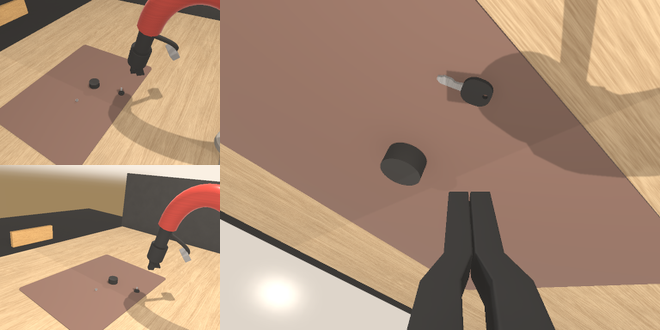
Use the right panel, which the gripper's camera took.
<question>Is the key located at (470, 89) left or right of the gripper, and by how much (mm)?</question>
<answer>Estimate: 10 millimetres to the right.</answer>
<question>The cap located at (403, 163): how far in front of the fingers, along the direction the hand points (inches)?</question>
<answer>Looks like 4.8 inches.</answer>
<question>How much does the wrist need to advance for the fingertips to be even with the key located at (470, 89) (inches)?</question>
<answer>4.6 inches along the approach axis.</answer>
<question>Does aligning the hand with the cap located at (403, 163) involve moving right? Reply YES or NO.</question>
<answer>NO.</answer>
